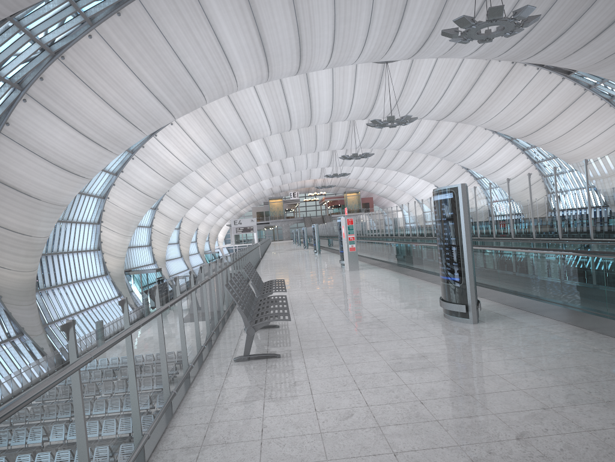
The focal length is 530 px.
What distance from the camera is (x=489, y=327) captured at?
6.80 meters

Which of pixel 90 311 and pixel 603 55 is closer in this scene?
pixel 603 55

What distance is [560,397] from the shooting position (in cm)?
402

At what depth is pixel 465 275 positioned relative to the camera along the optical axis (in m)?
7.15

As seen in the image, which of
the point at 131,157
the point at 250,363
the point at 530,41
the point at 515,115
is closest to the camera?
the point at 250,363

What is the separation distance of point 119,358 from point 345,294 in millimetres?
8368

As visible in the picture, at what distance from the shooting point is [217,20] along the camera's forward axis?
2552 centimetres

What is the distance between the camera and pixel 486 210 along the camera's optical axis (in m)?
13.0

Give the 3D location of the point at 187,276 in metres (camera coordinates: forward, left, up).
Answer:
(6.33, 1.42, -0.54)

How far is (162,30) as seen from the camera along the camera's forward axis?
81.6 feet

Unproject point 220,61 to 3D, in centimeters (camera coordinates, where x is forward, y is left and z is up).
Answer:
(2809, 458, 892)

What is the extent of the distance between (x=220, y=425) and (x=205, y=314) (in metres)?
3.54

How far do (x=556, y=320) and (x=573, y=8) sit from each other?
27.3 metres

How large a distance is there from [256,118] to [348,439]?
4372cm

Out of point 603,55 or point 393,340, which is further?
point 603,55

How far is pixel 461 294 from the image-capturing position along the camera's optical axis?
7229 millimetres

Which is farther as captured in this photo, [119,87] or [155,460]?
[119,87]

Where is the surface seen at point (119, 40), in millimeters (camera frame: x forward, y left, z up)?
(24442, 8613, 8723)

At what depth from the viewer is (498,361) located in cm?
517

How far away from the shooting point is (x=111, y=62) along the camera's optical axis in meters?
25.1

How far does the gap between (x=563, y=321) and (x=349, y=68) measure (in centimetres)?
3839

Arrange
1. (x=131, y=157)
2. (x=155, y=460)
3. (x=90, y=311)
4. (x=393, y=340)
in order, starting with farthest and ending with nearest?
(x=131, y=157) → (x=90, y=311) → (x=393, y=340) → (x=155, y=460)

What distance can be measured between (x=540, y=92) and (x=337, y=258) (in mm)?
29218
